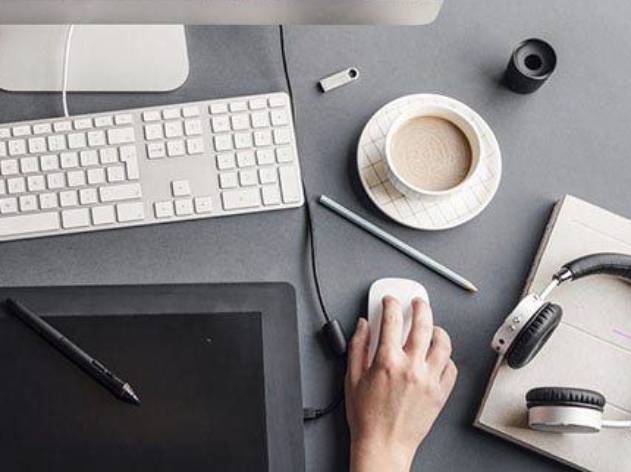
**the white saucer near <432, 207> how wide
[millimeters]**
138 millimeters

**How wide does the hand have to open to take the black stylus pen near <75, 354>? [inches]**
0.5 inches

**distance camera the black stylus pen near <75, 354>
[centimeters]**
146.5 centimeters

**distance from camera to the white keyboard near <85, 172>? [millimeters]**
1510 millimeters

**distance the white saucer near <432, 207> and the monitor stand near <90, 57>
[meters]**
0.359 meters

